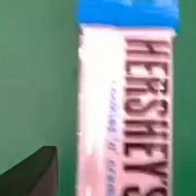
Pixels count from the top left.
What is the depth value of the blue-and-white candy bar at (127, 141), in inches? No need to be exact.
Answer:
5 in
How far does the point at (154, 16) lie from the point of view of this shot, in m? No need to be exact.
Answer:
0.13 m
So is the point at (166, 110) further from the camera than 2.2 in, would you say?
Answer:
yes
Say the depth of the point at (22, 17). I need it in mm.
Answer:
128 mm
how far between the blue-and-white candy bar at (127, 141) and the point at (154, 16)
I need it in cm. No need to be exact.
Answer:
4 cm
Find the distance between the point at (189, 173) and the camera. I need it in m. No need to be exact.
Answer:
0.12 m
